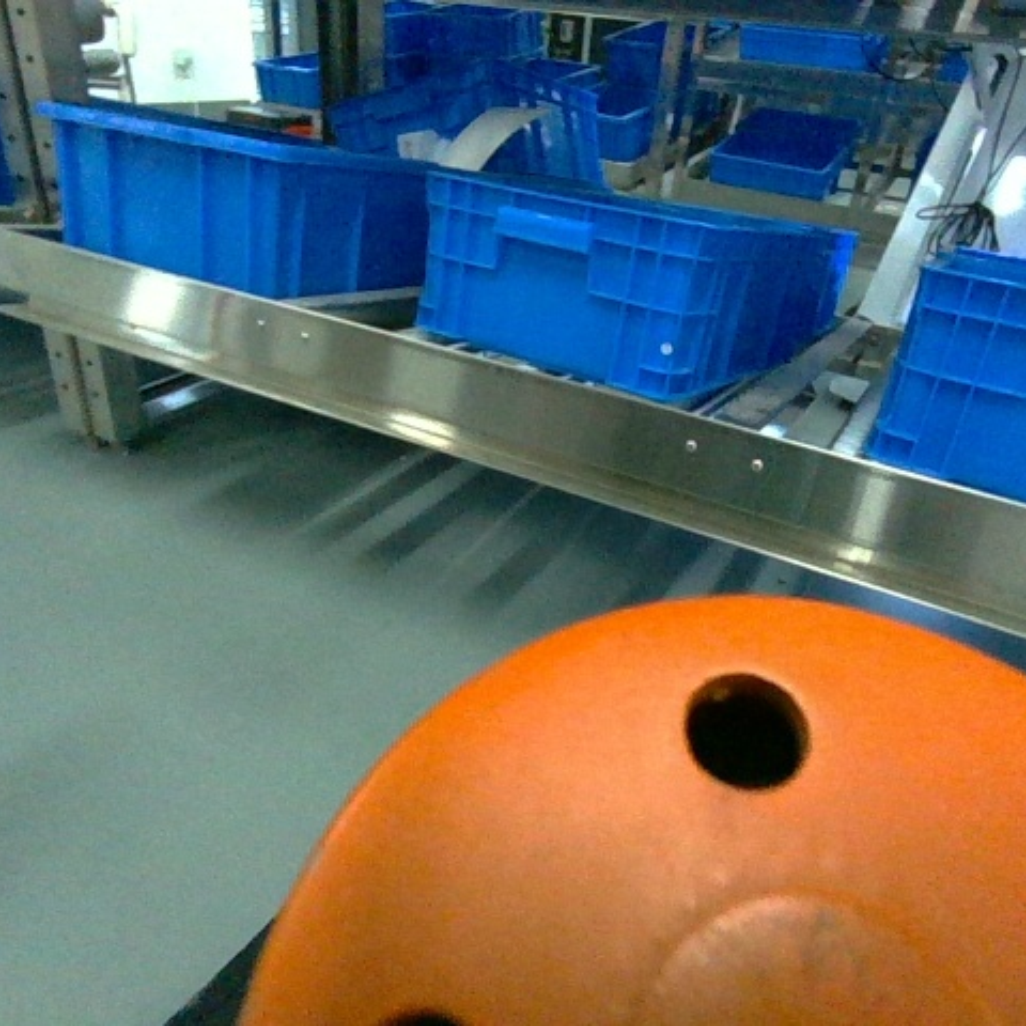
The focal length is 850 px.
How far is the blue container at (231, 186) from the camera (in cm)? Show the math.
True size ≈ 16.2 cm
Endpoints: (213, 282), (243, 128)
Size in pixels = √((243 − 213)² + (282 − 128)²) = 157 px
Distance = focal length × true size / size in pixels = 850 × 16.2 / 157 = 87.7 cm
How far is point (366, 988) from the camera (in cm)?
6.4
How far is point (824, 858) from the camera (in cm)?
6.4
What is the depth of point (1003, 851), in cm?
6.5
